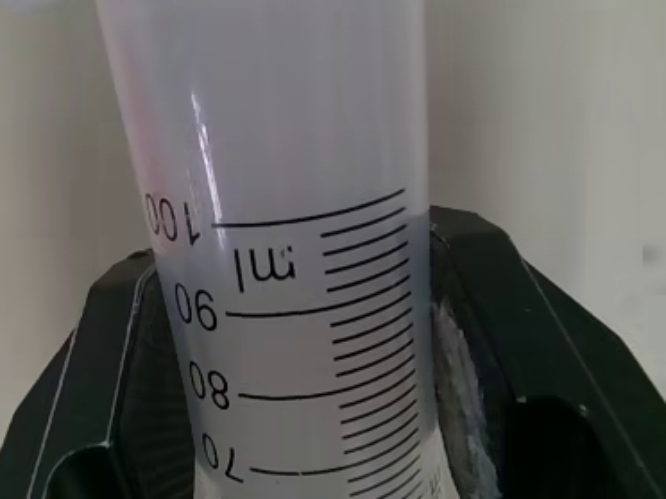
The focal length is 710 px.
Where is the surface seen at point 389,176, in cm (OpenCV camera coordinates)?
(0.6, -0.8, 7.6)

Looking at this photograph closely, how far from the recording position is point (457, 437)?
82mm

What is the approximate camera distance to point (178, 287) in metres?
0.08

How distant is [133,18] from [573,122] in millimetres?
66

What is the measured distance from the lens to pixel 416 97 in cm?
7.8

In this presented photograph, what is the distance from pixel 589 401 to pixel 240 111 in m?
0.04

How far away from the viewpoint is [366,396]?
82 millimetres

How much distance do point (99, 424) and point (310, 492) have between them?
3.3cm

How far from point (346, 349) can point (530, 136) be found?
4.8 centimetres

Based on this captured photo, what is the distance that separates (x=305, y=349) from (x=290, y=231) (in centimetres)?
1.3

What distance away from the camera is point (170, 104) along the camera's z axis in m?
0.07

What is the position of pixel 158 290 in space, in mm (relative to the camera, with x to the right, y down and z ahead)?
(-20, 5, 81)

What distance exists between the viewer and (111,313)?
0.07 m

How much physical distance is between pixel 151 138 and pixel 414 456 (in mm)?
50

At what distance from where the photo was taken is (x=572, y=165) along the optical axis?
109 millimetres

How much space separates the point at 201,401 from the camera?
8.2cm

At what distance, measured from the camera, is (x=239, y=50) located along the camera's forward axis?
0.223 feet

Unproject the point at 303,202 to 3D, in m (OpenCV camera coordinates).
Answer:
(-0.003, -0.005, 0.072)

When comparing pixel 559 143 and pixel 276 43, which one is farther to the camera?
pixel 559 143

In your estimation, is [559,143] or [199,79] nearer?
[199,79]
